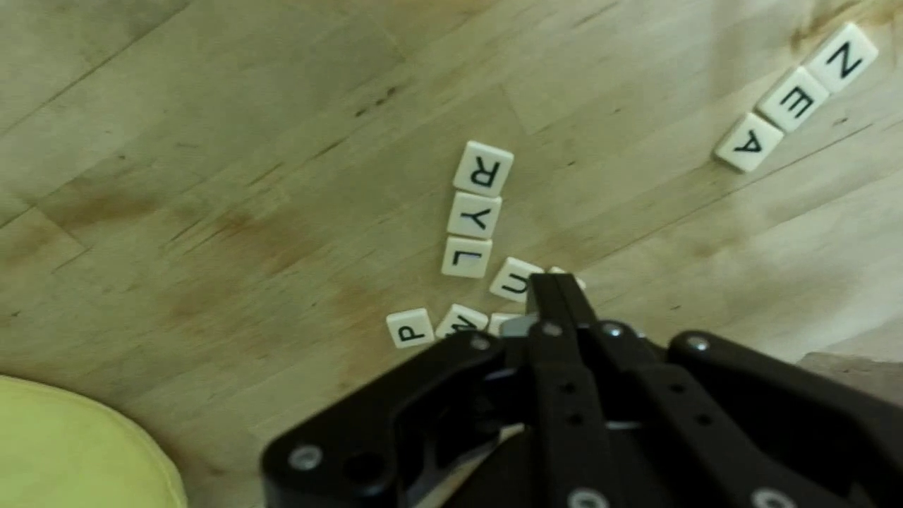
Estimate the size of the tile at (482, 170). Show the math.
True size ≈ 1.9 cm
Edge pixels: (475, 193), (491, 147)
Apparent size = sqrt((491 - 475)^2 + (193 - 147)^2) = 49 px
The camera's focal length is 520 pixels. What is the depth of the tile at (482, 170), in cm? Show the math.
Depth = focal length * true size / apparent size = 520 * 1.9 / 49 = 20.2 cm
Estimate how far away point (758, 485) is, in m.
0.071
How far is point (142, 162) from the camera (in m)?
0.188
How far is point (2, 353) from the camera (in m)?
0.232
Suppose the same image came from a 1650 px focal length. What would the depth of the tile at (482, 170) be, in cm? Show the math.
Depth = focal length * true size / apparent size = 1650 * 1.9 / 49 = 64.0 cm
